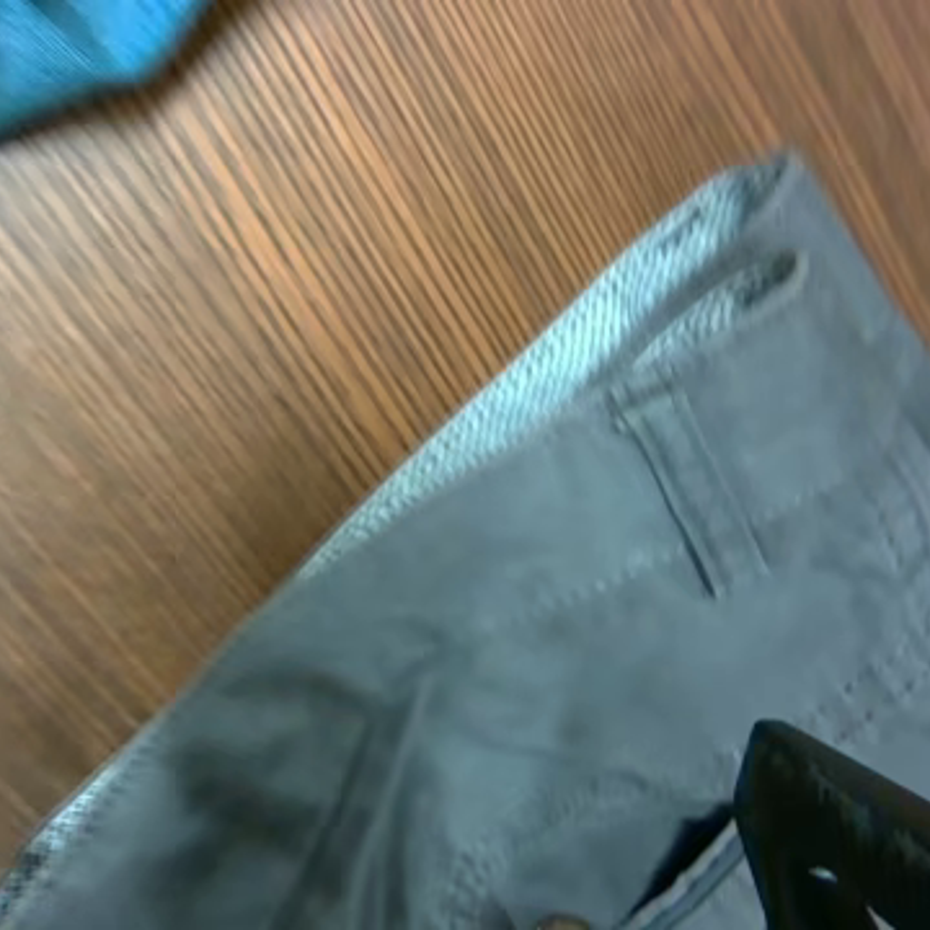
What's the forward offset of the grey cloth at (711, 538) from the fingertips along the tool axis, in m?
0.094 m.
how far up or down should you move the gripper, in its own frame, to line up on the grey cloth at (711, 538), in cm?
Down: 2.7 cm.
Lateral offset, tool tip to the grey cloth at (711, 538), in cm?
Right: 8.5 cm.
